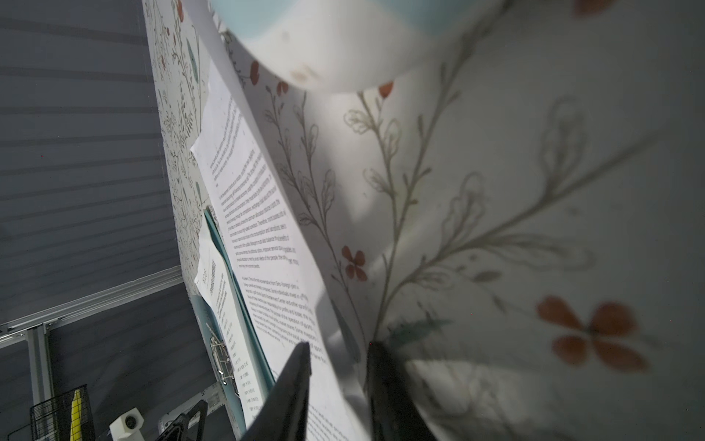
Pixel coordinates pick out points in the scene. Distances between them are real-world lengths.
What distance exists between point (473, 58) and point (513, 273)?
41mm

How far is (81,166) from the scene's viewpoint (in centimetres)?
45.5

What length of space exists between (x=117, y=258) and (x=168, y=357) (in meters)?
0.339

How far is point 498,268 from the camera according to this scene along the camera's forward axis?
0.174ft

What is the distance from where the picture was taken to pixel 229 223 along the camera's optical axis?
0.700ft

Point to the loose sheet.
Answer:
(260, 214)

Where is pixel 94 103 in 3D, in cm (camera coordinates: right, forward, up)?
(-38.9, 39.1, 16.6)

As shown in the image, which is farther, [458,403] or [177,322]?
[177,322]

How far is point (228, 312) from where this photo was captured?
312mm

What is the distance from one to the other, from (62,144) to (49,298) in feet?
1.828

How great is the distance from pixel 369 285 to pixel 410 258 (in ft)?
0.074

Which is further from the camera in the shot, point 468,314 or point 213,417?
point 213,417

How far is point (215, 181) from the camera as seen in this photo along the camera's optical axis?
0.218m

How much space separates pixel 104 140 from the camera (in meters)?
0.442

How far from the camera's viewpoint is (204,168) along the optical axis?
0.775 ft

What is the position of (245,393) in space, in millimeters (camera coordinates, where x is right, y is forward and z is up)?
(-127, 335, -225)

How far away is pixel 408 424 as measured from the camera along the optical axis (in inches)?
2.31
